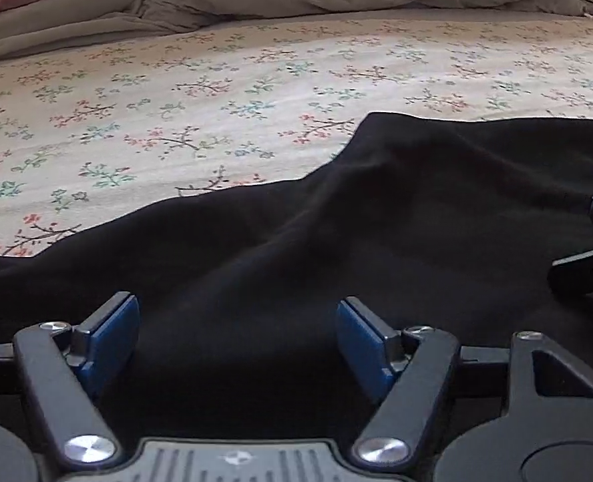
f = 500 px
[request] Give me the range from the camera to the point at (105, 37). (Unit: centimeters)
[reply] In this image, the depth of the point at (105, 37) is roughly 62.3 centimeters.
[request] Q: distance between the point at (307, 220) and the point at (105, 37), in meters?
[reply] The distance separating the point at (307, 220) and the point at (105, 37) is roughly 0.556 meters.
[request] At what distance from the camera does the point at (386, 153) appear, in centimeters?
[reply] The point at (386, 153) lies at roughly 26.8 centimeters from the camera.
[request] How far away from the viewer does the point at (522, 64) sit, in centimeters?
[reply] Relative to the camera, the point at (522, 64) sits at a depth of 50.4 centimeters.
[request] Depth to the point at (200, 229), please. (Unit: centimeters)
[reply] Relative to the camera, the point at (200, 229) sits at a depth of 22.2 centimeters.
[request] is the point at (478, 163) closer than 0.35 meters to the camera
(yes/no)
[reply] yes
